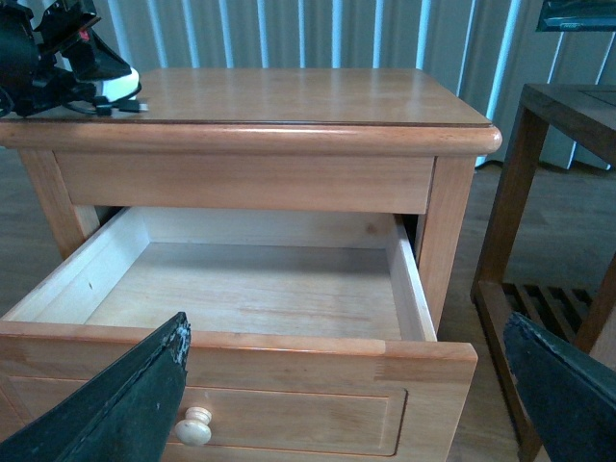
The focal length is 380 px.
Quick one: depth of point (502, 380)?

About 65.4 cm

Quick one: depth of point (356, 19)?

About 141.7 cm

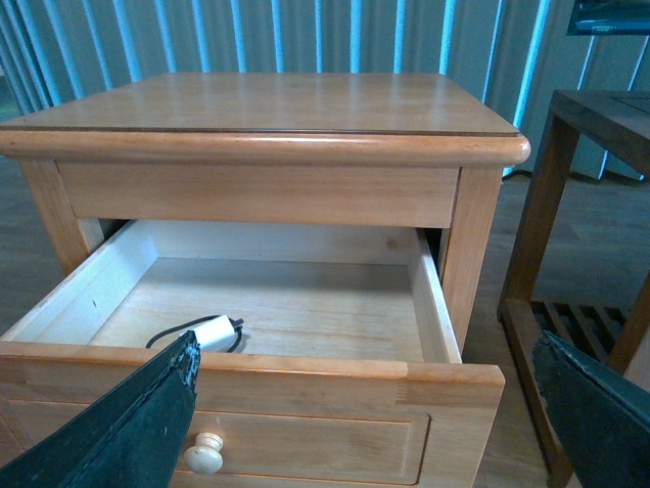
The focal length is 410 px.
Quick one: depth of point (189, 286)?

About 49.5 cm

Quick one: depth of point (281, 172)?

About 36.7 cm

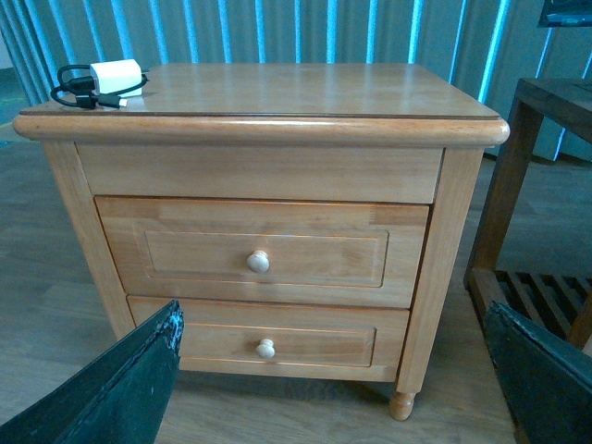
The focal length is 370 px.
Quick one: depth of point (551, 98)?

About 53.2 cm

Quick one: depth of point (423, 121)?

About 33.8 cm

